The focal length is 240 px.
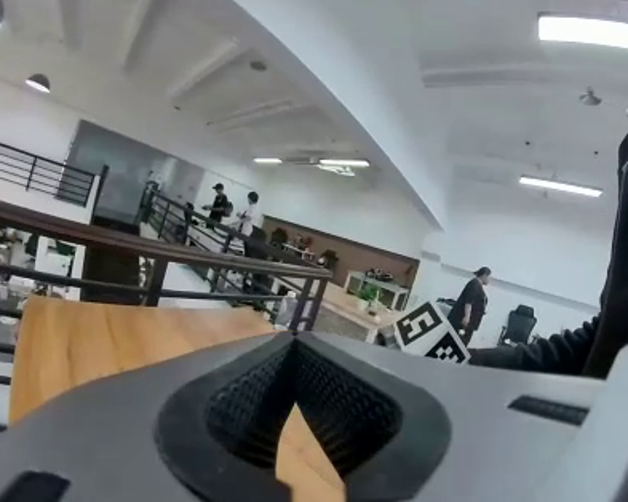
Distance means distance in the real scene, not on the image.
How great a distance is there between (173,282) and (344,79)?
271.2 centimetres

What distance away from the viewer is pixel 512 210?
129.03 inches

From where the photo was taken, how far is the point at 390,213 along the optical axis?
451.2 cm

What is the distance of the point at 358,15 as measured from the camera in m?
1.197

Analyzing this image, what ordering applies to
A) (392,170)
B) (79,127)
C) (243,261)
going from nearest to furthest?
(243,261), (392,170), (79,127)

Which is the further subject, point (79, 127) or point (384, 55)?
point (79, 127)

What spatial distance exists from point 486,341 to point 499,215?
200.5 cm

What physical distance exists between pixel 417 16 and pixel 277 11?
148.8 centimetres

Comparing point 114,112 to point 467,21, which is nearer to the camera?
point 467,21

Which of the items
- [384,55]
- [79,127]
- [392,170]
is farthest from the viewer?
[79,127]

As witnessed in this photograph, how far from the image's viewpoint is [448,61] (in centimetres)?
177.9

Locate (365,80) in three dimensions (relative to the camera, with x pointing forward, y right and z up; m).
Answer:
(1.416, 0.372, 1.162)

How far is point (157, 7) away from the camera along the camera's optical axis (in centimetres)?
187.2

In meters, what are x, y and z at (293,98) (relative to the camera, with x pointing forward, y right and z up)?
(3.435, -0.316, 2.460)

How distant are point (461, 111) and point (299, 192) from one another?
3.976m

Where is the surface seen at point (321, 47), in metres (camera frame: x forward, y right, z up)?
(1.065, 0.061, 1.119)

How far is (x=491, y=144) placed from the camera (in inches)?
107.26

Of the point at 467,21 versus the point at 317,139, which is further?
the point at 317,139

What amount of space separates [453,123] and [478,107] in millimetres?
461

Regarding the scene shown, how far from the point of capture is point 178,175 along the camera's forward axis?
513.8cm

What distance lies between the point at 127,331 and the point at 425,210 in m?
3.269

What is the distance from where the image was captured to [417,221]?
4.226m

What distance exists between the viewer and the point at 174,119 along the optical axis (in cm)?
447.5
